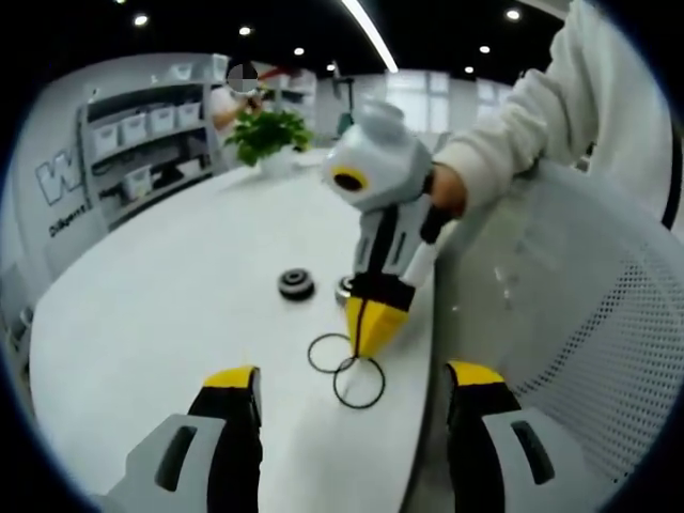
[INFO] front-most of the spot at pixel (x=357, y=408), the spot at pixel (x=495, y=160): the spot at pixel (x=357, y=408)
[INFO] range offset the spot at pixel (x=276, y=93) behind the spot at pixel (x=419, y=229): 101 inches
[INFO] camera-to-spot at pixel (x=311, y=115) distance: 152 inches
[INFO] the spot at pixel (x=370, y=352) distance from lens: 7 inches
